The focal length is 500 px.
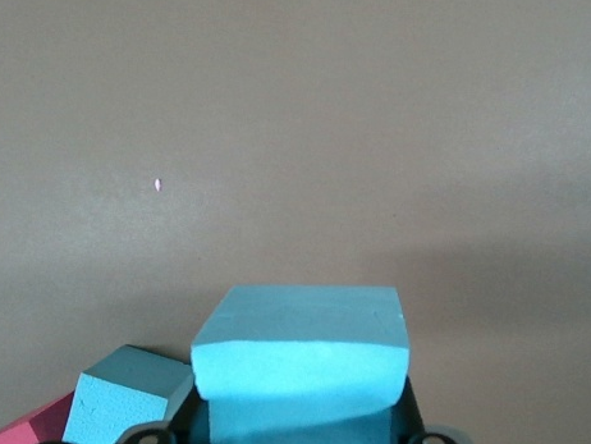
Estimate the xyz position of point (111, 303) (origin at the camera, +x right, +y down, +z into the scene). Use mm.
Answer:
(-137, 61, 382)

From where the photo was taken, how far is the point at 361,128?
35.5 centimetres

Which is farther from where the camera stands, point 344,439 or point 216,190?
point 216,190

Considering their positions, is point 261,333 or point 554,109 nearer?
point 261,333

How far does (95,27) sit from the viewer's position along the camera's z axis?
37.4 cm

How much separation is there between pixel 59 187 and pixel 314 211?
0.626 feet

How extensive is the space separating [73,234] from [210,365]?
0.950 feet

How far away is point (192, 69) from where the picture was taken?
36.7 cm

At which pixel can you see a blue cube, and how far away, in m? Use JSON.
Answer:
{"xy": [299, 394], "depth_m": 0.132}

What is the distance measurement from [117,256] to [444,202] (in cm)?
24.5

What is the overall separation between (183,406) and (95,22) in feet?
1.078

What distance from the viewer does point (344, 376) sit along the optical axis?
0.423 ft

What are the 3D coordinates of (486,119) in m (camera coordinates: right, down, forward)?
(0.137, -0.073, 0.345)

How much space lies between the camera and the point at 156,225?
0.375 m

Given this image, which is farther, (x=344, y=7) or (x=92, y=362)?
(x=92, y=362)

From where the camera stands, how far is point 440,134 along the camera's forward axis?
0.349 m

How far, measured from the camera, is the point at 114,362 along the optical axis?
13.78 inches

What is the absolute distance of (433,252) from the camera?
13.90 inches
